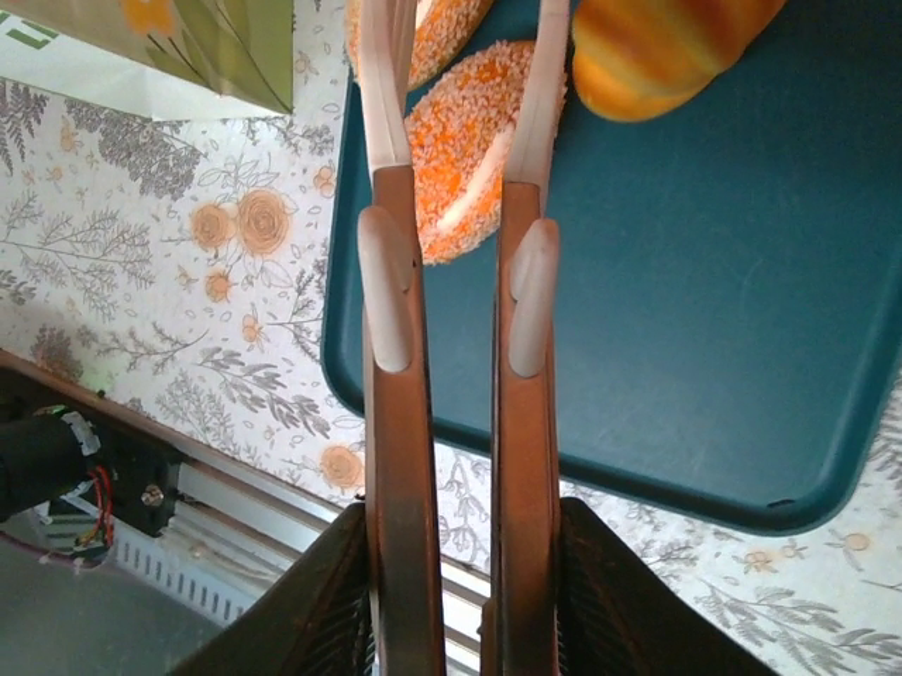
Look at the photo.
With image x growing to the right, if the target is the striped loaf and the gripper is at the sesame roll, is the error (target x minus gripper x) negative or positive?
positive
If the robot grabbed the striped loaf when it meant to grab the sesame roll, did it err to the left or right?
right
Sliding the tray @ <705, 352> straight sideways out of the frame, which way is the longer trip, right or left?
left
